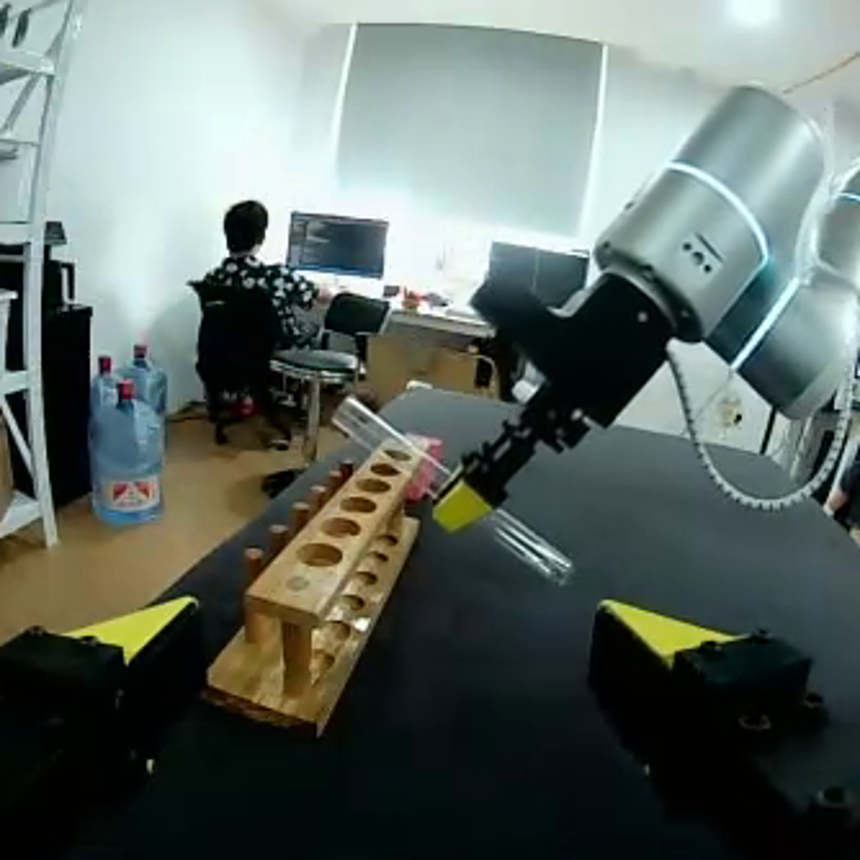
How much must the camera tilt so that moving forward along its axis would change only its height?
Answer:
73°.
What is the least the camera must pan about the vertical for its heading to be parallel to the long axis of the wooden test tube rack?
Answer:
9°.
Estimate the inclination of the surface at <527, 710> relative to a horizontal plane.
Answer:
0°.
